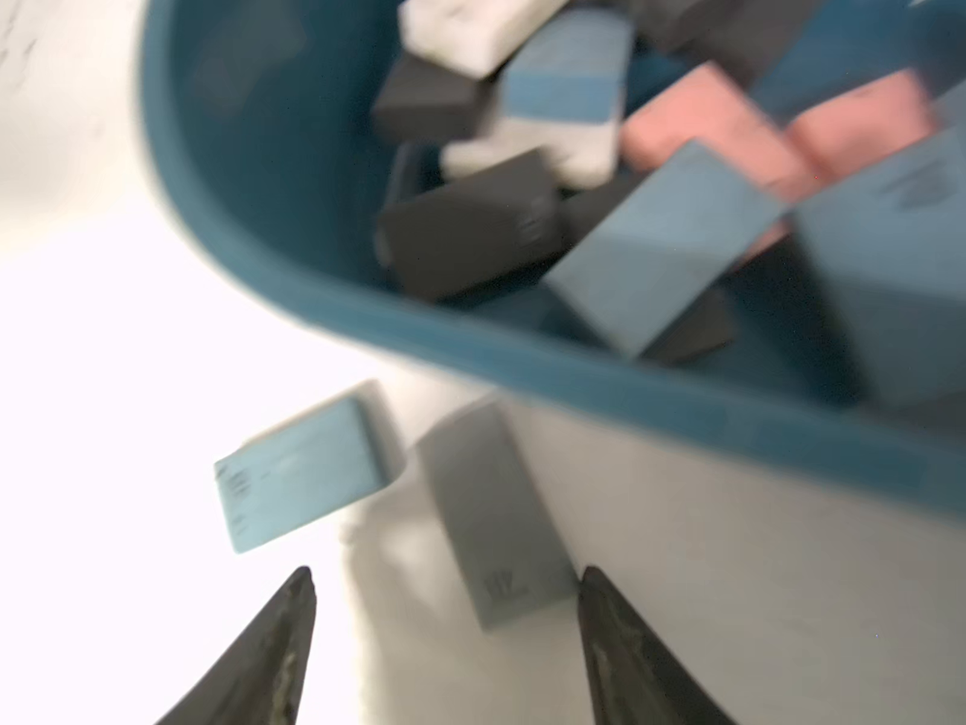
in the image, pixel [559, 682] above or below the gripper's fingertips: below
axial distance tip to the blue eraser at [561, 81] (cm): 4.2
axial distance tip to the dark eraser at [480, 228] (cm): 3.9
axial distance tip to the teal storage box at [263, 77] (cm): 3.4
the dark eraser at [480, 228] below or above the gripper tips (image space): above
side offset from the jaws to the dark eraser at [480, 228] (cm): 0.9 to the right
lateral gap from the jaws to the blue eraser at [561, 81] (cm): 2.6 to the right
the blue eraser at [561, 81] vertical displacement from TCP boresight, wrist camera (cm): 9.9 up
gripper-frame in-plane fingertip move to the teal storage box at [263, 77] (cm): 3.6 to the left; 9.9 up
